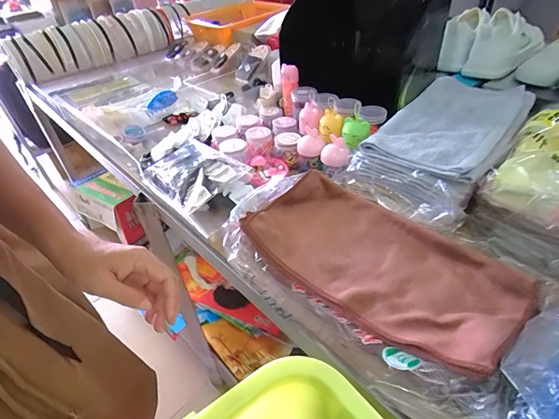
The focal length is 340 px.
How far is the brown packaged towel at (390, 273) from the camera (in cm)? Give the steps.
Endpoints: (252, 211), (514, 341)
Physical size: about 38.4 cm
Size in pixels = sqrt((514 - 252)^2 + (341 - 211)^2) = 292 px
Distance from the camera = focal length * physical size / size in pixels = 340 * 38.4 / 292 = 44.7 cm
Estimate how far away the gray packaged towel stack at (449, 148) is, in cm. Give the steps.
Endpoints: (519, 85), (426, 220)
Physical size: about 28.8 cm
Size in pixels = sqrt((519 - 426)^2 + (220 - 85)^2) = 164 px
Distance from the camera = focal length * physical size / size in pixels = 340 * 28.8 / 164 = 59.7 cm
